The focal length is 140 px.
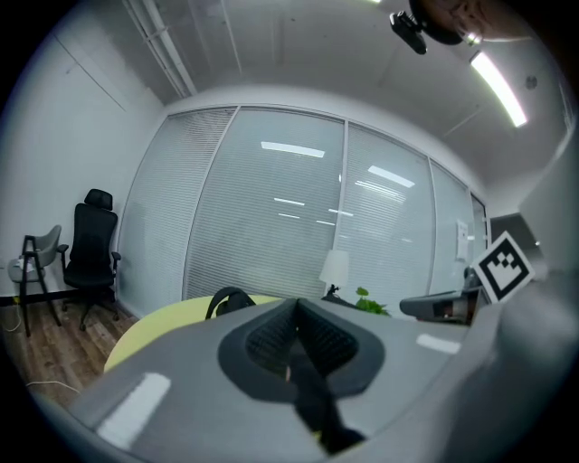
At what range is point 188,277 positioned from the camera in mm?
882

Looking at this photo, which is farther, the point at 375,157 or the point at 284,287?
the point at 375,157

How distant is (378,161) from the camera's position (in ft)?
3.518

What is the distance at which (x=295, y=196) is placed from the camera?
995mm

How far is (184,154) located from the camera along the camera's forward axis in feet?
3.325

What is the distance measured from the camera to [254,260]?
925mm

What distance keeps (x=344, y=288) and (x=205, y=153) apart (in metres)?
1.623

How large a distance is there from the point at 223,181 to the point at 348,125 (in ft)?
4.302

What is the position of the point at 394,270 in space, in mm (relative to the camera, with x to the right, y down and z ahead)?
(860, 330, 949)

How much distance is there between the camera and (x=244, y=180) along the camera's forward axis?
99.6 cm

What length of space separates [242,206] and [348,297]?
3.416ft

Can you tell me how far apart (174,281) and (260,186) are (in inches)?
40.89

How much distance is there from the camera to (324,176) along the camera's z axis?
40.35 inches

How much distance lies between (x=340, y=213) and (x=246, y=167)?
0.823 metres

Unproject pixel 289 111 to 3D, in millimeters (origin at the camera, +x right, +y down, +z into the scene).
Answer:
(-12, -1204, 1113)

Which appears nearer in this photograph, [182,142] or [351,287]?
[351,287]

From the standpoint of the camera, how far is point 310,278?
3.029 feet

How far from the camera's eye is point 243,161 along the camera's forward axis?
3.337ft

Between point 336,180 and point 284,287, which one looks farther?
point 336,180

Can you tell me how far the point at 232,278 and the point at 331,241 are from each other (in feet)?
2.504

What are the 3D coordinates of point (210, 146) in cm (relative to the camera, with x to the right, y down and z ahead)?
(-74.1, -77.6, 102.9)
